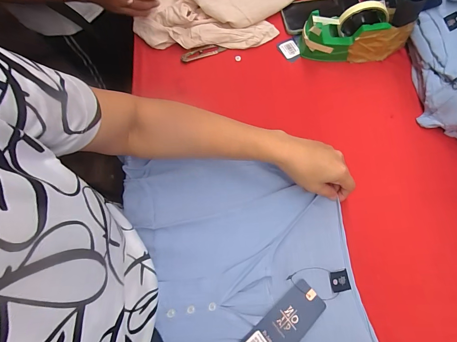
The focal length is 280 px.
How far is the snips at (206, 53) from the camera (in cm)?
53.8
